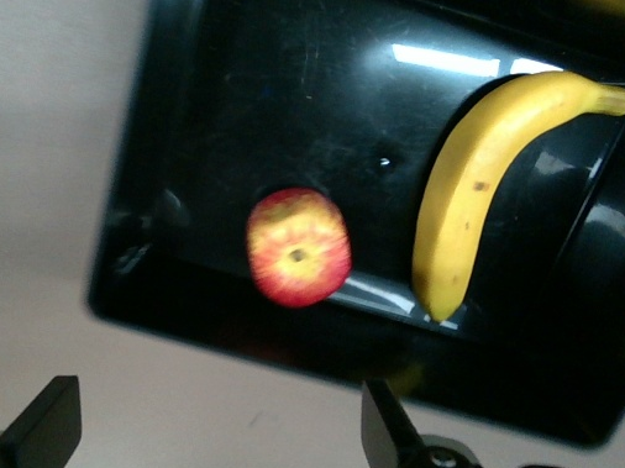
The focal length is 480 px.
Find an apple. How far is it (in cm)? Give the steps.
Pixel: (298, 236)
Edges: (286, 188), (309, 303)
Size in pixels = sqrt((309 - 286)**2 + (303 - 188)**2) = 117 px
Physical size ~ 7.6 cm
Distance from the camera = focal length * physical size / size in pixels = 480 * 7.6 / 117 = 31.2 cm
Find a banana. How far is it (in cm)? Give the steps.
Pixel: (531, 105)
Edges: (412, 268), (579, 75)
Size in pixels = sqrt((579 - 412)**2 + (268 - 75)**2) = 255 px
Physical size ~ 15.7 cm
Distance from the camera = focal length * physical size / size in pixels = 480 * 15.7 / 255 = 29.6 cm
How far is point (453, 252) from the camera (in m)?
0.31
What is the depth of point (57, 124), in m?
0.34
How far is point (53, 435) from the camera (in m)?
0.13
